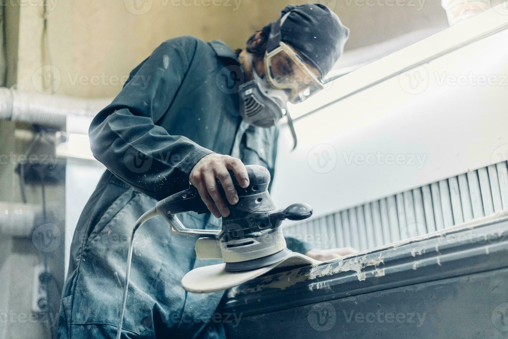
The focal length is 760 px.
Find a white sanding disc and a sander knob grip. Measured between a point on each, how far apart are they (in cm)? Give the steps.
White sanding disc: at (234, 278), depth ≈ 128.3 cm
Sander knob grip: at (293, 212), depth ≈ 126.0 cm
Gap in the image plane ≈ 15.1 cm
Depth gap = 128.3 − 126.0 = 2.3 cm
Straight-line distance = √(gap in the image plane² + depth gap²) = √(15.1² + 2.3²) = 15.3 cm
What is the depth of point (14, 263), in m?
1.911
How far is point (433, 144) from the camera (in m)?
1.726
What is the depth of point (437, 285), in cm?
119.1
